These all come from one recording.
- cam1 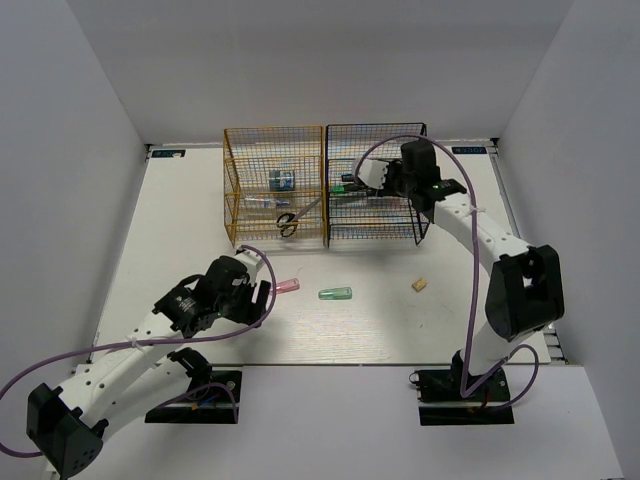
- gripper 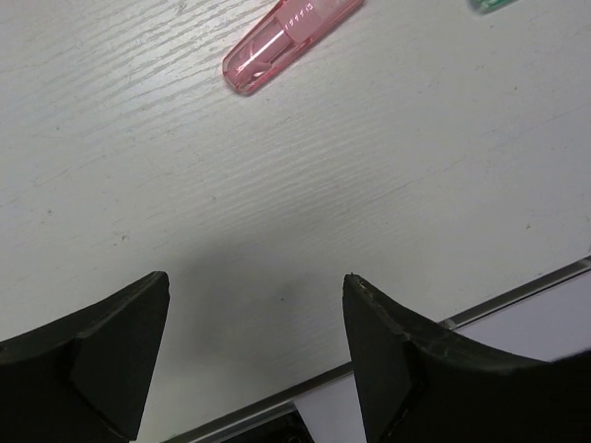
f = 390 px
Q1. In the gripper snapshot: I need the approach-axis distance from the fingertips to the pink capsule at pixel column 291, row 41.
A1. 4.5 inches

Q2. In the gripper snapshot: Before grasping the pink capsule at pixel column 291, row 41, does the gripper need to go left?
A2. nope

